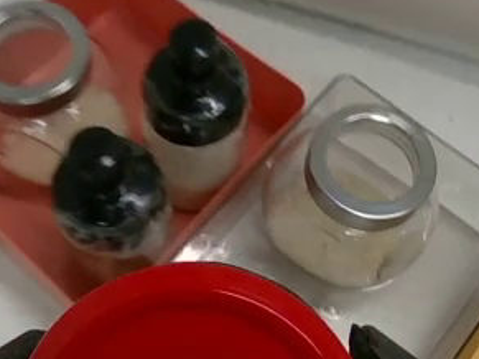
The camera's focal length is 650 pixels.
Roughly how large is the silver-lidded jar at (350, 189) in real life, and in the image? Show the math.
Actual span ≈ 10.9 cm
Endpoints: (350, 106), (350, 287)
Span in the image = 287 - 106 = 181 px
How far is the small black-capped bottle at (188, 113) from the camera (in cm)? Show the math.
Actual span ≈ 5.6 cm
Endpoints: (145, 113), (247, 113)
Span in the image = 247 - 145 = 102 px
Depth = focal length · actual span / span in the image = 650 · 5.6 / 102 = 35.7 cm
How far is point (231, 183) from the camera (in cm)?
39.4
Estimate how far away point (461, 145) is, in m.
0.470
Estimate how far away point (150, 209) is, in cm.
33.1
